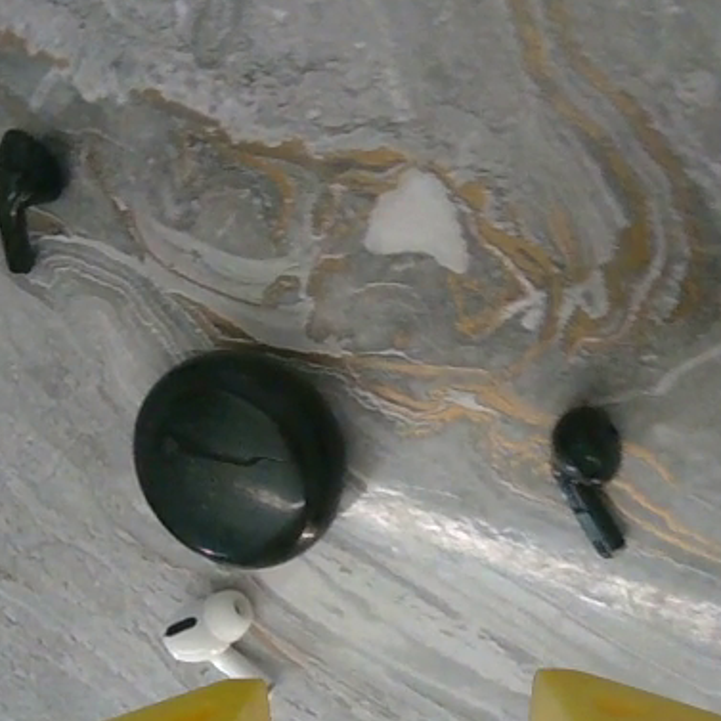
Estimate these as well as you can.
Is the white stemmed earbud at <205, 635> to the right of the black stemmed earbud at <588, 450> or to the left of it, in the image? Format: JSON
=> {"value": "left"}
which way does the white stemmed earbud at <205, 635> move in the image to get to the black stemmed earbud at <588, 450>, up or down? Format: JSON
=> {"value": "up"}
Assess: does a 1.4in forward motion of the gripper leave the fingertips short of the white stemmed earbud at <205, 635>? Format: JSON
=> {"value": true}
